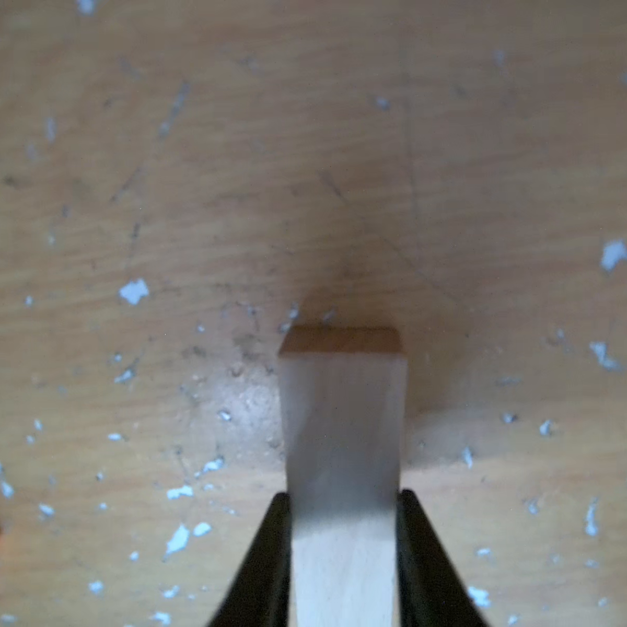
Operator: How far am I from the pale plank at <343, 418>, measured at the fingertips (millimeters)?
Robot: The gap is 31 mm.
